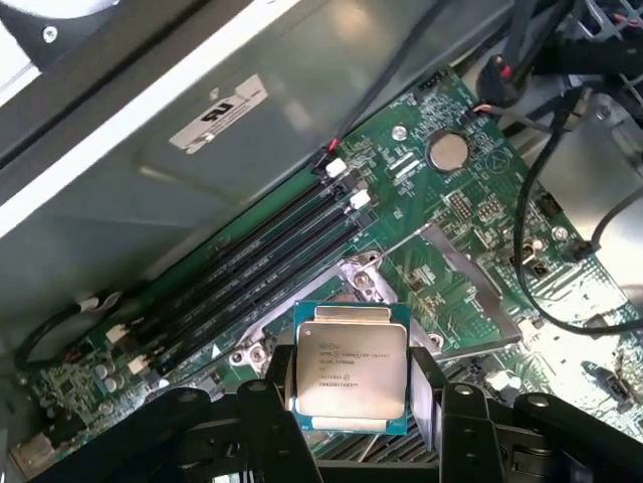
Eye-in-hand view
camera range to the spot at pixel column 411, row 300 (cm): 21.9
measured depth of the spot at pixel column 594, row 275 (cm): 21.1
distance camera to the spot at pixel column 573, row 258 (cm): 20.2
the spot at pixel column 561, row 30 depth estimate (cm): 21.5
